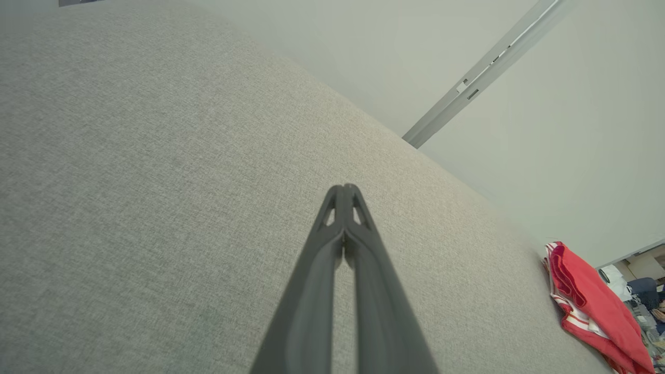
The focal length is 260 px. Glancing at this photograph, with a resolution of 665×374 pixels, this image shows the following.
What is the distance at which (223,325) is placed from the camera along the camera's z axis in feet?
0.518

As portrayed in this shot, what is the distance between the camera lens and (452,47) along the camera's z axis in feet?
2.122

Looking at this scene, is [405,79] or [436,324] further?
[405,79]

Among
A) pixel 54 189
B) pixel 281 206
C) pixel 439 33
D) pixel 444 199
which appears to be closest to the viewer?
pixel 54 189

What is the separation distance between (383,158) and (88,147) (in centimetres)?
32.8

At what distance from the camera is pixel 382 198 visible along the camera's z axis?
315 millimetres

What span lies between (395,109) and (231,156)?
0.646 m

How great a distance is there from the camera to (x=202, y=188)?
197mm

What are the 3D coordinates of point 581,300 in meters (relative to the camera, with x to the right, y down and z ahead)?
(0.413, 0.205, 0.399)

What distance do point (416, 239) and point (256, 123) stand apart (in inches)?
9.01

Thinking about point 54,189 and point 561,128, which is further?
point 561,128

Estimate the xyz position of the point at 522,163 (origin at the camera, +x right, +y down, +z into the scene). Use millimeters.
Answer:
(626, -48, 822)

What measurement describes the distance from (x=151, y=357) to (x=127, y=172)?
0.397 ft

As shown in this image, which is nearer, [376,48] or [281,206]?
[281,206]

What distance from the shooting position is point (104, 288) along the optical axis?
5.40 inches

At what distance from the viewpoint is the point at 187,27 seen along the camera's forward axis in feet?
1.088

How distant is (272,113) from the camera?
0.300 m

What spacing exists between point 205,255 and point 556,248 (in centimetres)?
62.1

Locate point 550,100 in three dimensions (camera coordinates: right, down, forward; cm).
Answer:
(61.6, -22.2, 69.6)

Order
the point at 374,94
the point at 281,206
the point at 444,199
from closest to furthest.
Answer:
the point at 281,206 → the point at 444,199 → the point at 374,94

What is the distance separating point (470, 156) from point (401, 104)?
30.5 centimetres

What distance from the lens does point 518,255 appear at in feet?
1.491

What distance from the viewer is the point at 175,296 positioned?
15.3 centimetres
